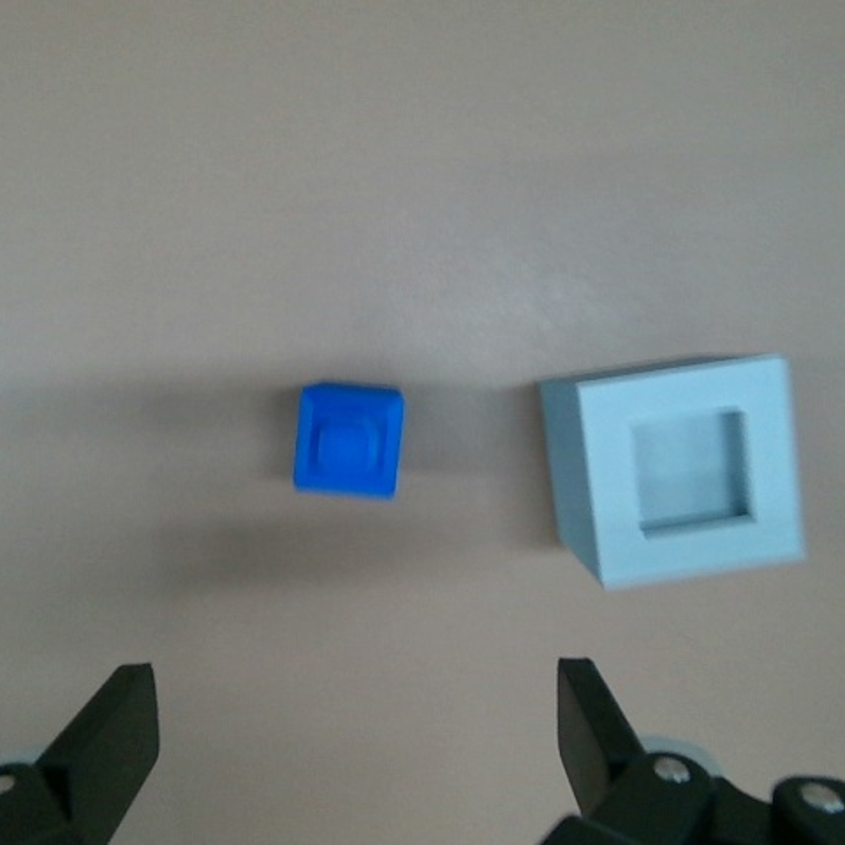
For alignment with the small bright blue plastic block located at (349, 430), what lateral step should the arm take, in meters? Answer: left: 0.015 meters
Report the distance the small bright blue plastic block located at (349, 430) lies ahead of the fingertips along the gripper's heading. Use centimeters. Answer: 13.9 centimeters
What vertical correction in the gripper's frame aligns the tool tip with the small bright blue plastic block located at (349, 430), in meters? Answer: up: 0.033 meters
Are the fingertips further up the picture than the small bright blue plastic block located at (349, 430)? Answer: no
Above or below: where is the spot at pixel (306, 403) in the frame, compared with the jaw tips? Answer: above
